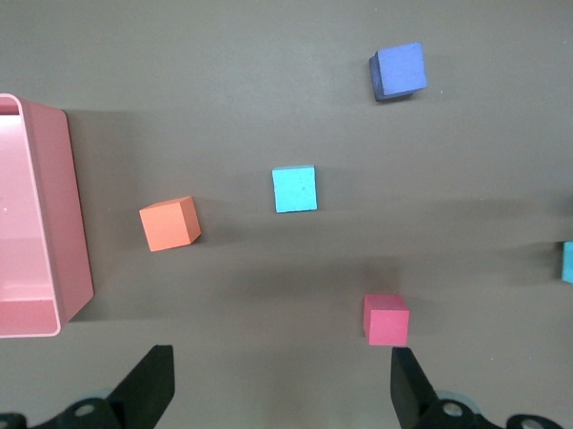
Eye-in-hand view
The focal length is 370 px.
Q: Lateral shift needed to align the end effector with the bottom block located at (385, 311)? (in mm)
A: 127 mm right
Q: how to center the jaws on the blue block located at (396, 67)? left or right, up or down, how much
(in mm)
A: 126 mm right; 229 mm up
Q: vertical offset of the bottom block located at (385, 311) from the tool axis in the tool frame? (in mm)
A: 115 mm down
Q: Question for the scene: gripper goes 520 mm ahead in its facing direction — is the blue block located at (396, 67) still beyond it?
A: no
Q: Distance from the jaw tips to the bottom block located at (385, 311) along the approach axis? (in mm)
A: 381 mm
